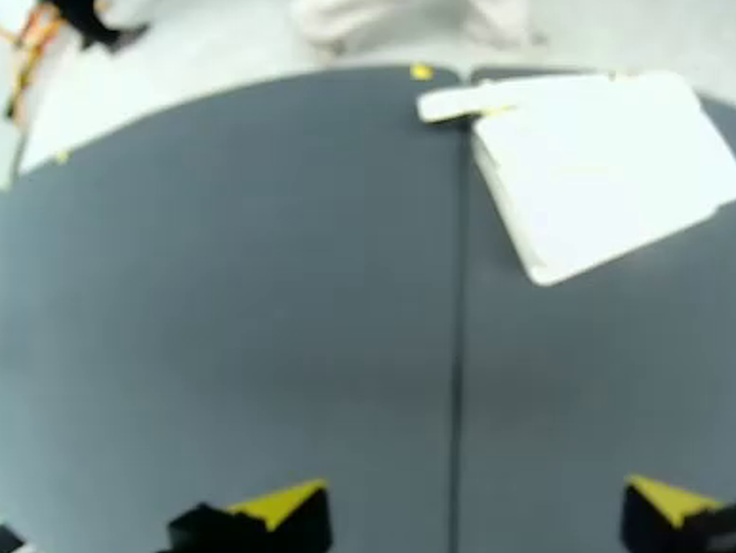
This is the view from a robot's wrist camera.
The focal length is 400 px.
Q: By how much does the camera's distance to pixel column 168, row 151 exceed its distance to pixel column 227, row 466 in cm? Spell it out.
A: seven centimetres
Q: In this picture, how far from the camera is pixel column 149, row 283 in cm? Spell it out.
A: forty centimetres
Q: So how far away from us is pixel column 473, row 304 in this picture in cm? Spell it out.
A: thirty-one centimetres
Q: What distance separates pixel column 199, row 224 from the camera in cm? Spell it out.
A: thirty-nine centimetres
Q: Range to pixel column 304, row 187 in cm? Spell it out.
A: thirty-seven centimetres
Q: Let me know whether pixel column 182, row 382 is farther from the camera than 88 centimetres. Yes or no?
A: no
